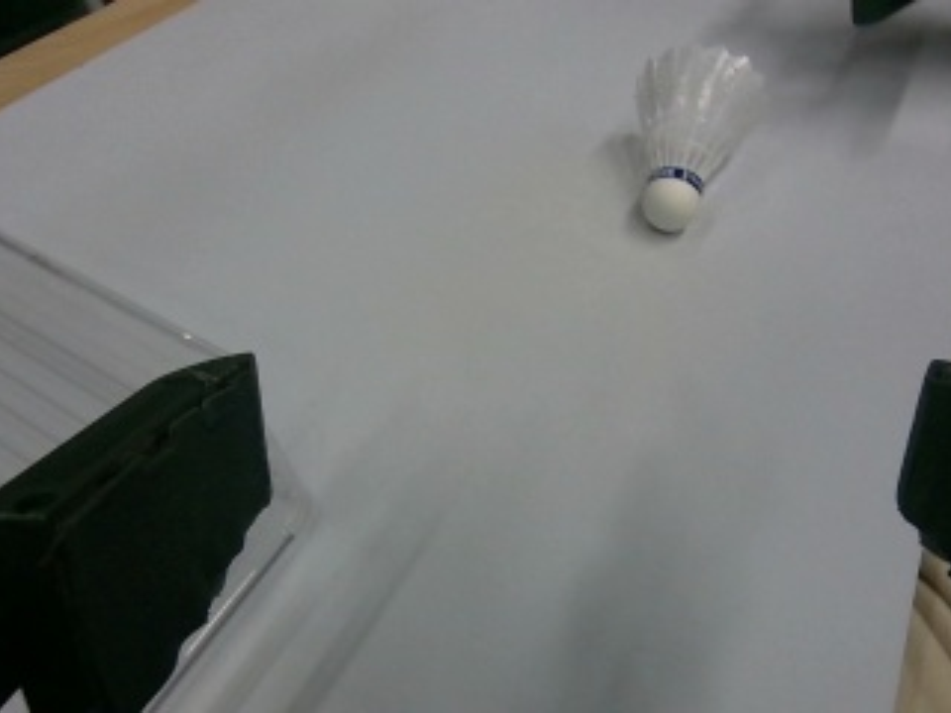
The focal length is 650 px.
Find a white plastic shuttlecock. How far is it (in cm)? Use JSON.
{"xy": [699, 84], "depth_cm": 29.4}
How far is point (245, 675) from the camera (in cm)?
18.9
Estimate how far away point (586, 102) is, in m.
0.368
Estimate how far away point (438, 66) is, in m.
0.393
